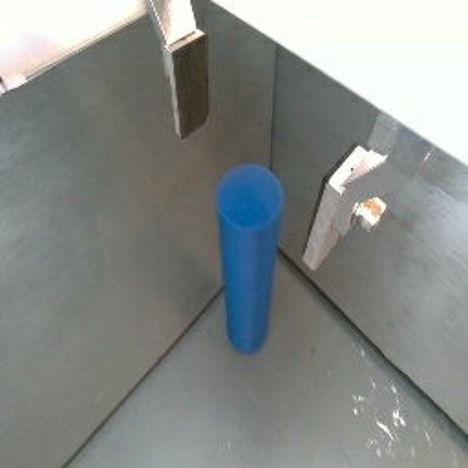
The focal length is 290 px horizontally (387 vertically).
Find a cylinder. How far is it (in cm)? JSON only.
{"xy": [249, 198], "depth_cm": 17.1}
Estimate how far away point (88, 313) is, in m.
0.242
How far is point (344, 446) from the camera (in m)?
0.241
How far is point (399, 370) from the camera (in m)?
0.267
